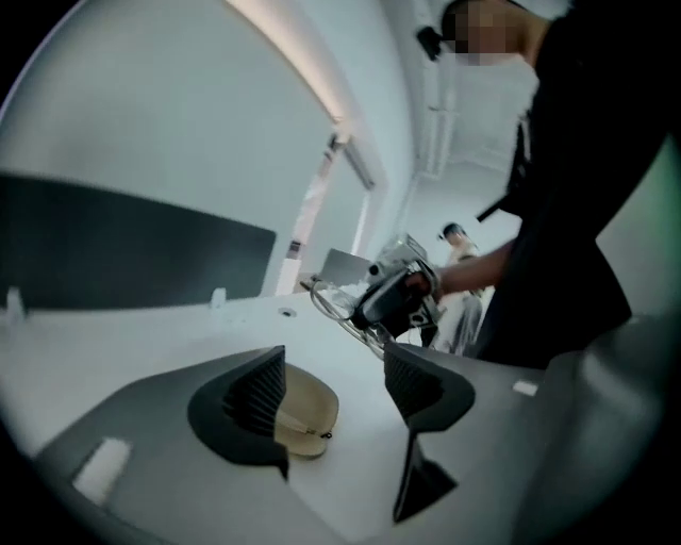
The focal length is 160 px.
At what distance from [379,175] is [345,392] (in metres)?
1.54

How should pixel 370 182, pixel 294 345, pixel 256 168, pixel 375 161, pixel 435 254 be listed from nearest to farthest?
pixel 294 345 < pixel 256 168 < pixel 375 161 < pixel 370 182 < pixel 435 254

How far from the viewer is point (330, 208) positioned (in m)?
1.06

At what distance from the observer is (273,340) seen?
1.247 ft

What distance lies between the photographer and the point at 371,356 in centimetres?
45.1

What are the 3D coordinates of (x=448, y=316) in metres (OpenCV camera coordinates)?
(0.673, 0.286, 0.849)

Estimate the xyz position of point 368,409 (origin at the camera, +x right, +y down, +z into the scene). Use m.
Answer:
(0.061, 0.277, 0.257)

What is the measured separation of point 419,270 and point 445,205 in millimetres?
2875

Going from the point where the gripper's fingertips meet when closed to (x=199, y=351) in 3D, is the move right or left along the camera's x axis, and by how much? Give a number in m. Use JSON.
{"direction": "left", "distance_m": 0.286}

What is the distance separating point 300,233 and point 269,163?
49.7cm

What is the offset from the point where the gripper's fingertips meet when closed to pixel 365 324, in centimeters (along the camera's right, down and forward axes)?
(2.2, 0.5, 5.7)

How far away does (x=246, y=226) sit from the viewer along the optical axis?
0.41 meters

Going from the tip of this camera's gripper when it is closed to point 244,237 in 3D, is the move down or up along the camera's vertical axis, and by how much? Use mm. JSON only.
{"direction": "up", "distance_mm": 144}

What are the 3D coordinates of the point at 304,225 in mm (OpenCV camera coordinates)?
(-212, -287, 995)

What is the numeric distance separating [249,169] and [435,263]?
2684mm

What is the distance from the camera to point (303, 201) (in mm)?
799

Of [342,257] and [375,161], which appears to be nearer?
[342,257]

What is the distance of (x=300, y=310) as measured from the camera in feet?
1.99

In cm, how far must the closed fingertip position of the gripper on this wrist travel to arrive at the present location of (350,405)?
25.9

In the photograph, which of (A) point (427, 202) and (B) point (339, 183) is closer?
(B) point (339, 183)

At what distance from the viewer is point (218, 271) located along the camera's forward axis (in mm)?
380

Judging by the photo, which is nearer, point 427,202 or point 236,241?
point 236,241

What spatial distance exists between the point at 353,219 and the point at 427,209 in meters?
1.80

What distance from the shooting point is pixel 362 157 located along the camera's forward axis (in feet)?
3.62

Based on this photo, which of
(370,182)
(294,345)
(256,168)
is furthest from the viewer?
(370,182)

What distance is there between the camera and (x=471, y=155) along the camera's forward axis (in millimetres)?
1873

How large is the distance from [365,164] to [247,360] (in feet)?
4.87
